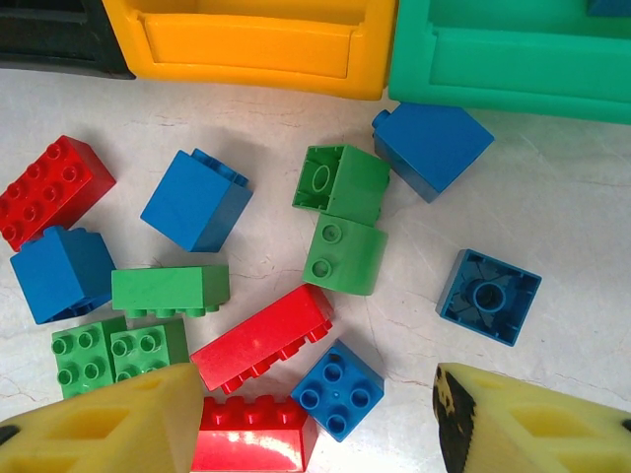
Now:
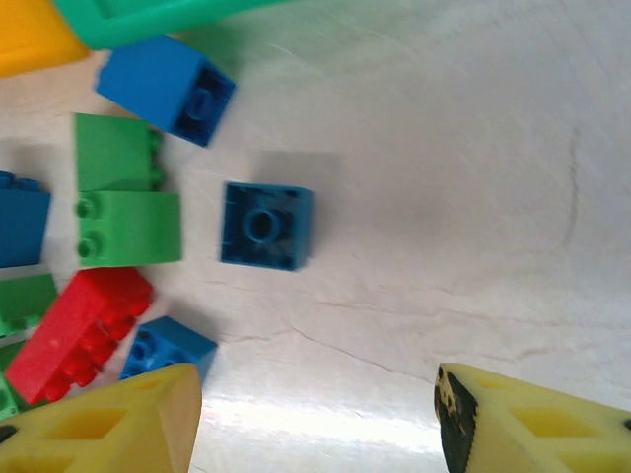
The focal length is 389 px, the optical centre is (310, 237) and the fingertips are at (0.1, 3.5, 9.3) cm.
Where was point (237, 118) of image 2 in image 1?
[467, 186]
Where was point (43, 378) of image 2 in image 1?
[232, 374]
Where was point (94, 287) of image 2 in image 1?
[311, 303]
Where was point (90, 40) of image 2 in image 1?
[394, 92]
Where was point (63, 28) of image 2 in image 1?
[377, 75]
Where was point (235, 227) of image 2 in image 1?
[461, 290]
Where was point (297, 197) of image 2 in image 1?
[534, 284]
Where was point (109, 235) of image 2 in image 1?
[342, 261]
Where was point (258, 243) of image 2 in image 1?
[479, 310]
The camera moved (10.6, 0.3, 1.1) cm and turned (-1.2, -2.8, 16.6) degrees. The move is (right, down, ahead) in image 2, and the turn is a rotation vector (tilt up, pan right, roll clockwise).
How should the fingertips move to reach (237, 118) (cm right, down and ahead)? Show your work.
Match in image 1: (467, 186)
Lens distortion: small
Without the rotation = (467, 186) rotated by (1.2, 2.8, -16.6) degrees = (467, 130)
Parallax in x = 467 - 237 = 230 px
Pixels from centre = 467 - 310 = 157 px
Depth = (focal length * move right - pixels from centre * move ahead) / parallax = (389 * 10.6 - 157 * 1.1) / 230 = (4123.4 - 172.7) / 230 = 3950.7 / 230 = 17.2 cm
Right of the camera = (x - centre x) * depth / focal length = (237 - 310) * 17.2 / 389 = -3.2 cm
Down from the camera = (y - centre y) * depth / focal length = (118 - 237) * 17.2 / 389 = -5.3 cm
From the fingertips = (right, down, depth) - fingertips = (-3.2, -5.3, 17.2) - (0.1, 3.5, 9.3) = (-3.3, -8.8, 7.9) cm
Would closing now pinch that exact spot? no
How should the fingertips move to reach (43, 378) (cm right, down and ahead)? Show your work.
Match in image 1: (232, 374)
Lens distortion: small
Without the rotation = (232, 374) rotated by (1.2, 2.8, -16.6) degrees = (292, 378)
Parallax in x = 292 - 43 = 249 px
Pixels from centre = 292 - 310 = -18 px
Depth = (focal length * move right - pixels from centre * move ahead) / parallax = (389 * 10.6 - (-18) * 1.1) / 249 = (4123.4 - (-19.8)) / 249 = 4143.2 / 249 = 16.6 cm
Right of the camera ~ -11.6 cm
Down from the camera ~ 6.1 cm
From the fingertips = (right, down, depth) - fingertips = (-11.6, 6.1, 16.6) - (0.1, 3.5, 9.3) = (-11.7, 2.6, 7.3) cm
Would closing now pinch that exact spot? no
